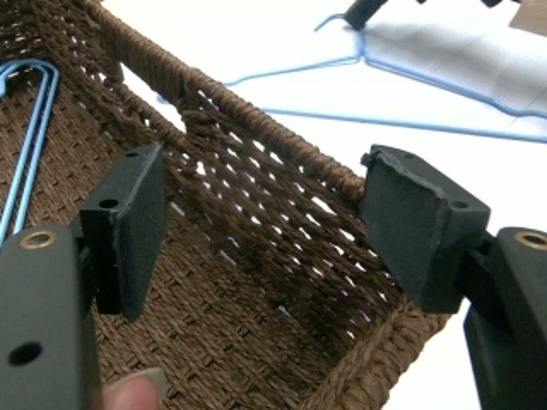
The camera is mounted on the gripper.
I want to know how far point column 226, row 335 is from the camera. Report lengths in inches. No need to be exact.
8 in

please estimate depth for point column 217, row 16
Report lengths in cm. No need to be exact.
44 cm

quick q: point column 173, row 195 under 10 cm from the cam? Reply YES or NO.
NO

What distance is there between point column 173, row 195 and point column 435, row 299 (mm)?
208 mm

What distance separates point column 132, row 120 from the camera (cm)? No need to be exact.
24 cm

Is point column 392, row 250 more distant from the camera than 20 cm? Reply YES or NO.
NO

